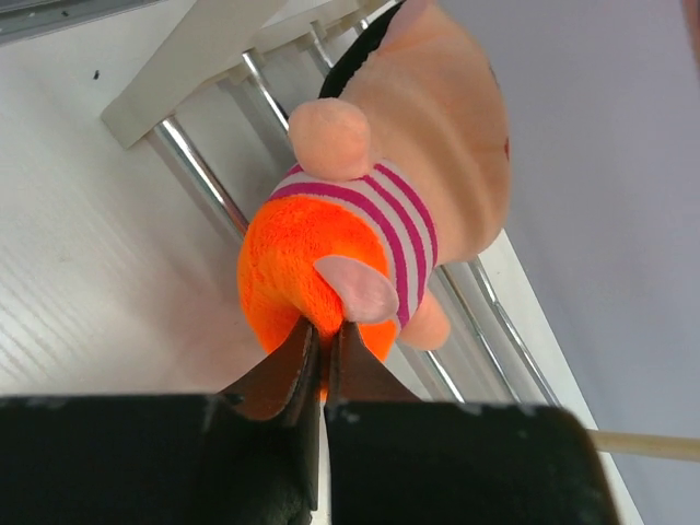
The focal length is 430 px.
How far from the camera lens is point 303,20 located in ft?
0.765

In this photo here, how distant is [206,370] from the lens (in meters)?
0.192

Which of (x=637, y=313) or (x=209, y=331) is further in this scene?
(x=637, y=313)

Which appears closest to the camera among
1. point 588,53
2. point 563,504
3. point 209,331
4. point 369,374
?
point 563,504

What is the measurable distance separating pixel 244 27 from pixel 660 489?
84.6cm

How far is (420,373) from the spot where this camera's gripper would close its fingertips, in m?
0.177

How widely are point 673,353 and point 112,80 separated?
1.990 feet

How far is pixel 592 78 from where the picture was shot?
37.1 centimetres

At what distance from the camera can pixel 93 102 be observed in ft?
0.576

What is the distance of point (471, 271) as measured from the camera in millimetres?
363

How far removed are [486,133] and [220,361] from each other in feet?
0.493

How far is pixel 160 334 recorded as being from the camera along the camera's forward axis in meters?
0.180

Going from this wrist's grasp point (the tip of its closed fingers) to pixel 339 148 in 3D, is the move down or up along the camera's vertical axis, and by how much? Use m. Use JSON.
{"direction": "up", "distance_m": 0.055}

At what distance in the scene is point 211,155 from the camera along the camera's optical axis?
0.212 meters

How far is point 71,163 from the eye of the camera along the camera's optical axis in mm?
166

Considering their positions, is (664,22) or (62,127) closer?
(62,127)

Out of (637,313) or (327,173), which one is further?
(637,313)

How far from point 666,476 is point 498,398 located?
469mm

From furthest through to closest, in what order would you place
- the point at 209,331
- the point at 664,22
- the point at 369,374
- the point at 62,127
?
the point at 664,22 > the point at 209,331 > the point at 62,127 > the point at 369,374

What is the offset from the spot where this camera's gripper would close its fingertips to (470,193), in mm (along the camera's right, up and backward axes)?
(53, 46, -20)

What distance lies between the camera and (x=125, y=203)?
17.9cm

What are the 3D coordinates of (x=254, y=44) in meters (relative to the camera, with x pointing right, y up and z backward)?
(-0.044, 0.106, -0.203)

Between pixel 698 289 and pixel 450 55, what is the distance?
44.1 centimetres

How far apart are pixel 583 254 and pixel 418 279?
0.402 metres

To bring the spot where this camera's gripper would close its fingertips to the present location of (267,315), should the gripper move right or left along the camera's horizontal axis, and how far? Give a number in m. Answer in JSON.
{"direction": "left", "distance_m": 0.021}

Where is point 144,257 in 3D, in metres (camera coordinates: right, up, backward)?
(-0.086, 0.004, -0.181)

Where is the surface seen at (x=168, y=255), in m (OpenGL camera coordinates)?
(-0.079, 0.005, -0.189)
